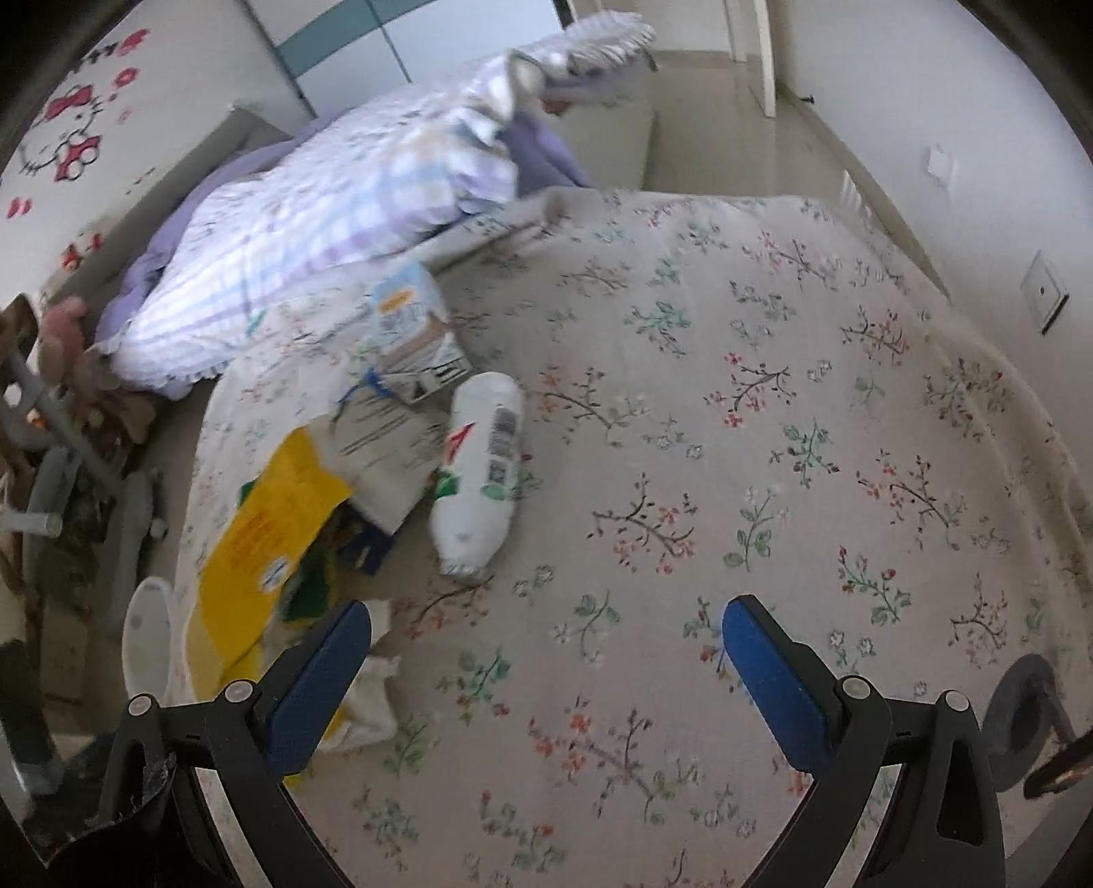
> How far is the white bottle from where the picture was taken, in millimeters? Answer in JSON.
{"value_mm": 205}
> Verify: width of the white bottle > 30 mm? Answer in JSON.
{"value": true}
